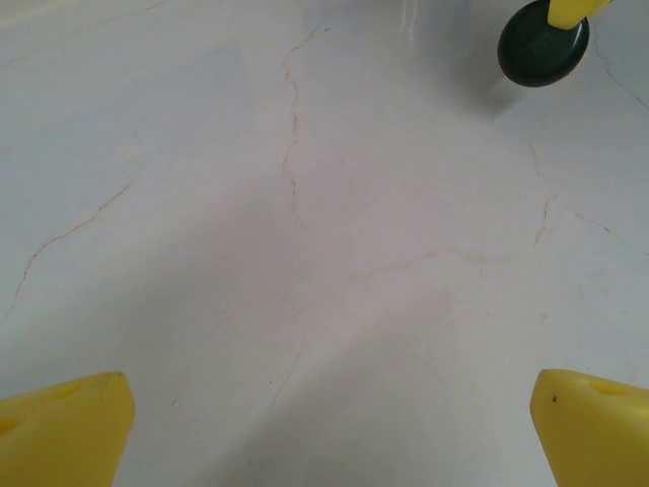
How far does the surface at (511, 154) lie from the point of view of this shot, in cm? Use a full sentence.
The camera is separated from the surface at (511, 154) by 26.8 cm.
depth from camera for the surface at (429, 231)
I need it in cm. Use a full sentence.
From the viewpoint of this photo, the surface at (429, 231) is 23.3 cm away.
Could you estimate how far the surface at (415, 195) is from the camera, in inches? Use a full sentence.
Relative to the camera, the surface at (415, 195) sits at a depth of 9.8 in.
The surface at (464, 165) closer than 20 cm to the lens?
No.
